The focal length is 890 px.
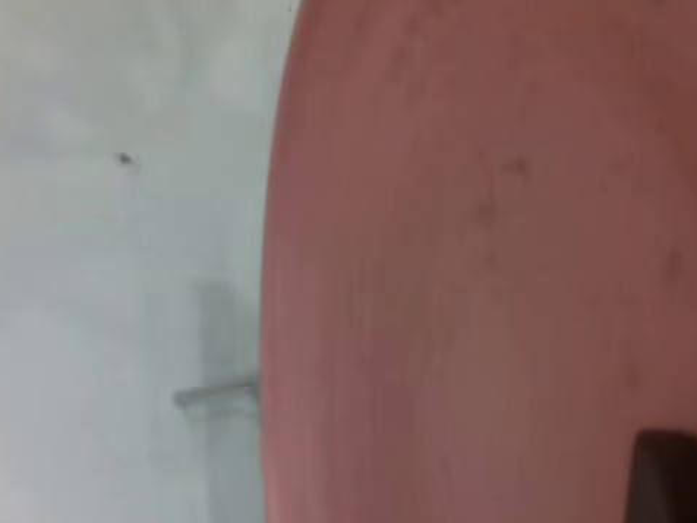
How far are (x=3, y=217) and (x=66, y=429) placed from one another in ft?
0.29

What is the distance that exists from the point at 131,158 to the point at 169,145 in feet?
0.06

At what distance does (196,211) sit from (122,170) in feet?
0.12

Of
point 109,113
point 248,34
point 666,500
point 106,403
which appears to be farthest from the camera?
point 248,34

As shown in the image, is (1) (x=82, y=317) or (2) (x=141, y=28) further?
(2) (x=141, y=28)

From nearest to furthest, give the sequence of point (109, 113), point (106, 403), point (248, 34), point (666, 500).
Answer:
1. point (666, 500)
2. point (106, 403)
3. point (109, 113)
4. point (248, 34)

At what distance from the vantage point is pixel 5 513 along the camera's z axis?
0.33m

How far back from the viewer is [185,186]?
0.39 meters

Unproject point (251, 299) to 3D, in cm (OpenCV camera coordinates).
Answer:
(-4.2, 1.6, 38.3)

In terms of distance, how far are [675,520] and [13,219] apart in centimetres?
31.5

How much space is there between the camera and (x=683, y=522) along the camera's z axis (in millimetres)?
98

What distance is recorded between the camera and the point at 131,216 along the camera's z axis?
1.238ft

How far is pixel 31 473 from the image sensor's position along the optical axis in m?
0.33

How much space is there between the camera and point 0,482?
0.33 meters

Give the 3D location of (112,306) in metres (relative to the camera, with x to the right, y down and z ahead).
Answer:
(-0.095, 0.018, 0.363)

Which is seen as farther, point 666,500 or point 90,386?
point 90,386

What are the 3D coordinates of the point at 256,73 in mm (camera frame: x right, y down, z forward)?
(-42, -87, 419)

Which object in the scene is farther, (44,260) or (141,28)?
(141,28)

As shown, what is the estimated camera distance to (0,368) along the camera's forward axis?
1.121ft

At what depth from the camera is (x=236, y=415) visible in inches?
14.39

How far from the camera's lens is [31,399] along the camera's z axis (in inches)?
13.45

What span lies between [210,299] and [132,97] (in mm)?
96

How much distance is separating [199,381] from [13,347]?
7.1cm
